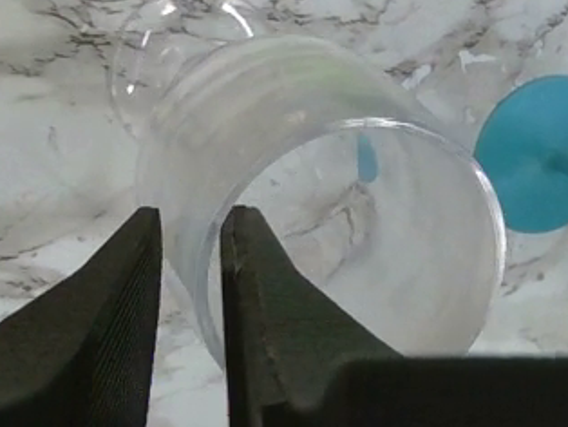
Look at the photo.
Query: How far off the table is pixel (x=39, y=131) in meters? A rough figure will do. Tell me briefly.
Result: It's 0.00 meters up.
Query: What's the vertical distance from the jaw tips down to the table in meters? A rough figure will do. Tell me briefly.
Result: The drop is 0.16 meters.
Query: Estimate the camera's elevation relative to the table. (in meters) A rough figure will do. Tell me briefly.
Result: The camera is at 0.30 meters.
